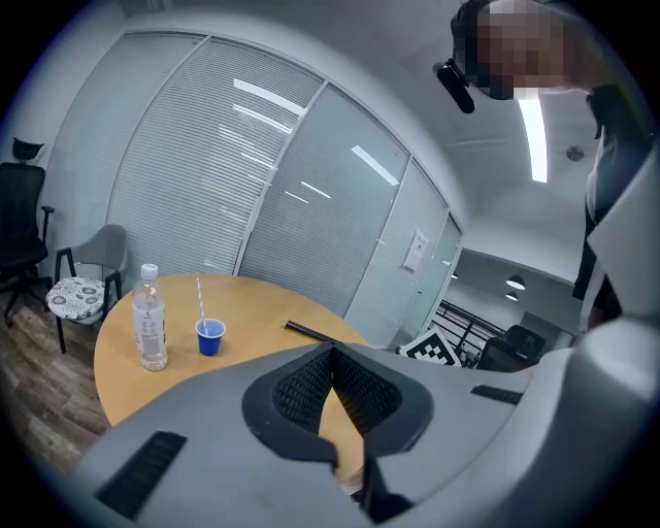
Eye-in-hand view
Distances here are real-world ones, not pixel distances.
distance the spot at pixel (352, 252) to the spot at pixel (406, 274): 3.0 ft.
the spot at pixel (364, 220) distance to camera: 4.4 ft.
closer: the spot at pixel (341, 382) or the spot at pixel (352, 252): The spot at pixel (341, 382).
